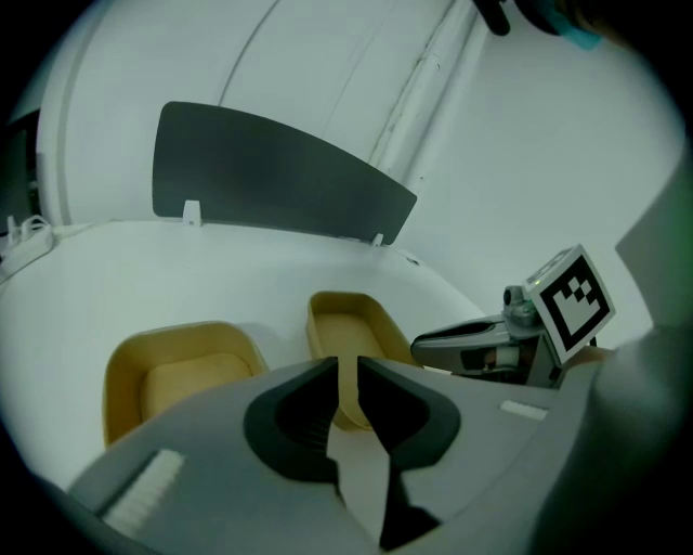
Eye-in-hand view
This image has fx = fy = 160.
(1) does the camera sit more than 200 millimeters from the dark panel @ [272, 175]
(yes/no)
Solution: yes
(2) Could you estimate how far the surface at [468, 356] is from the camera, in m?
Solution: 0.113 meters
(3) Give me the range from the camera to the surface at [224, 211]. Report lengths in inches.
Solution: 12.1 inches
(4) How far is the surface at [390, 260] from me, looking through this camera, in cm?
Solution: 58.4 centimeters
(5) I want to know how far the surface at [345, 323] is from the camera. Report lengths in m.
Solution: 0.238 meters
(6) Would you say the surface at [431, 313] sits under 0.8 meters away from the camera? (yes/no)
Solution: yes
